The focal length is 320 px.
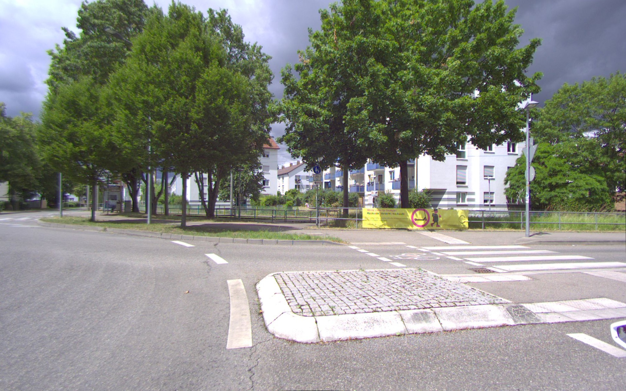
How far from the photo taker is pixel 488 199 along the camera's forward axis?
114ft

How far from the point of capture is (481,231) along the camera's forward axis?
13.8 meters

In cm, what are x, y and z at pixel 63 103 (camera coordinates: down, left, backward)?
(-417, 1161, -1480)

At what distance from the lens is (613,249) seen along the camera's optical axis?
10.2 metres

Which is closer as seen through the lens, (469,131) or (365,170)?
(469,131)

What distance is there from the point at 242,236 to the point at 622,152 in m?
39.9

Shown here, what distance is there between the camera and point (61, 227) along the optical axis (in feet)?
46.5

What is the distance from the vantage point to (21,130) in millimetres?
54311

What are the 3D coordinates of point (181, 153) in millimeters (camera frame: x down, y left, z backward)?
(-1569, 4948, -11863)

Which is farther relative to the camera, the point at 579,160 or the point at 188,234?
the point at 579,160

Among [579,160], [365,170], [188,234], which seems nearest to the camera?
[188,234]

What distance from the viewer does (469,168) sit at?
34.6 metres

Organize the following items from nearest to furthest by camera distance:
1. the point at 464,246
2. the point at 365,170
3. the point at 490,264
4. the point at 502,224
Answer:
the point at 490,264 < the point at 464,246 < the point at 502,224 < the point at 365,170

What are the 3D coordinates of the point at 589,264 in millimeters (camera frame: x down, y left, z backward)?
(1565, -6712, -7868)

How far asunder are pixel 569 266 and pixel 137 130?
13301mm

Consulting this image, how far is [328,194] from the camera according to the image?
163ft

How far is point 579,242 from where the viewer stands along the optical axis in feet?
39.1

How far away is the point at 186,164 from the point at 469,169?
30.8 metres

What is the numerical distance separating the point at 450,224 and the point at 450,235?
235 cm

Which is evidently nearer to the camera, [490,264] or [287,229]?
[490,264]

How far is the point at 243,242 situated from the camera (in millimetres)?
10702

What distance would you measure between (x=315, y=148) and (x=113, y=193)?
26846mm

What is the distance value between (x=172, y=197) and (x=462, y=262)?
62825 mm
